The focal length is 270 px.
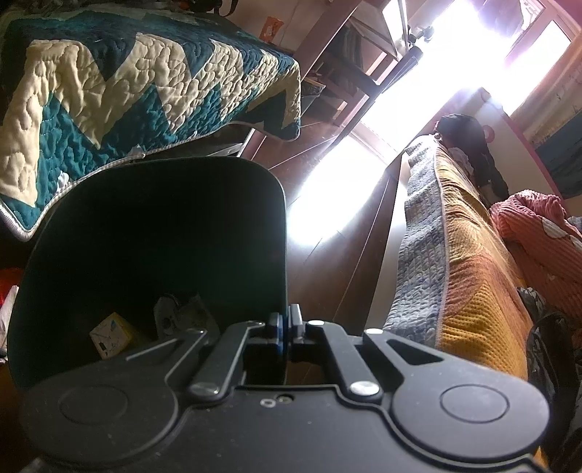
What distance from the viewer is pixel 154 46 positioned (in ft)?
0.712

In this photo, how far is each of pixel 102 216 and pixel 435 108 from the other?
179.4cm

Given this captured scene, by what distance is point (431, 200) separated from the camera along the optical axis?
54.6 centimetres

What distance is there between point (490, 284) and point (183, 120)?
48.0 centimetres

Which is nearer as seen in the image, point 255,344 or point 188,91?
point 255,344

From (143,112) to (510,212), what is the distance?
0.797 meters

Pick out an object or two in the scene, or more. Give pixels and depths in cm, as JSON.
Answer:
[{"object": "bin", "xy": [145, 236], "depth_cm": 23.6}, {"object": "teal-and-cream quilted bed", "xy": [127, 91], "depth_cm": 23.2}, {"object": "orange-covered bed", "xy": [454, 255], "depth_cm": 33.1}, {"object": "yellow box", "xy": [110, 334], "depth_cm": 21.7}]

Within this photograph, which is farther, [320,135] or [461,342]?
[320,135]

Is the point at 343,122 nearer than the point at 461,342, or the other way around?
the point at 461,342

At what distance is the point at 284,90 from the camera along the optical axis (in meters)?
0.581

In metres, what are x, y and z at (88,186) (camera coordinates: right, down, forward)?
(-0.165, -0.052, 0.179)

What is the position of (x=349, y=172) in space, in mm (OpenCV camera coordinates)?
(305, -368, 1239)

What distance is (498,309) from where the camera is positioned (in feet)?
0.733

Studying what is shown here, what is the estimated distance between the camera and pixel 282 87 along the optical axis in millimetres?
564

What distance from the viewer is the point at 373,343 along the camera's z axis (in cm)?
7.9

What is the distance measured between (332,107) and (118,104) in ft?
5.168

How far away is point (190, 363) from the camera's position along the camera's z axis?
0.071 meters

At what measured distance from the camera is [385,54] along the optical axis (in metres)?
1.283
